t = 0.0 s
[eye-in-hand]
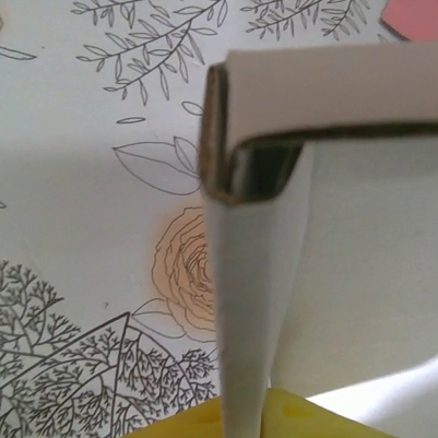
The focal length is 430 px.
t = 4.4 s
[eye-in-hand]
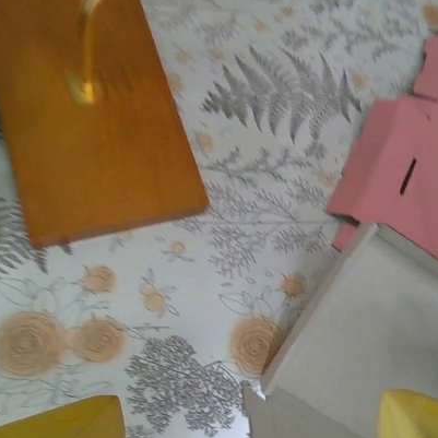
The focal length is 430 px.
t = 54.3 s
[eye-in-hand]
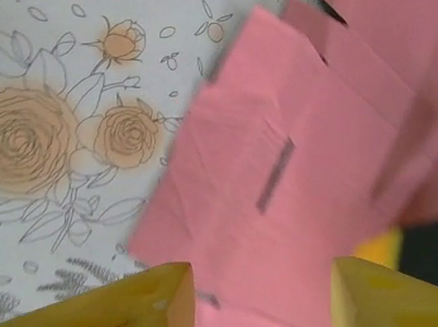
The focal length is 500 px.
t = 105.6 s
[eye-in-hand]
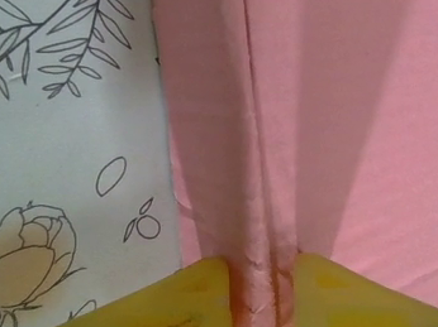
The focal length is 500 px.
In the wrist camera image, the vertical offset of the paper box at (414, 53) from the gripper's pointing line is 2.2 centimeters up.
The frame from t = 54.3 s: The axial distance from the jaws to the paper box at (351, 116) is 17.9 centimeters.
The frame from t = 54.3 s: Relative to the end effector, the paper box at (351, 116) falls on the right.
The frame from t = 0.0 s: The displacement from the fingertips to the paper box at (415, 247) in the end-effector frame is 4.5 centimeters to the right, 2.4 centimeters up and 3.6 centimeters forward.
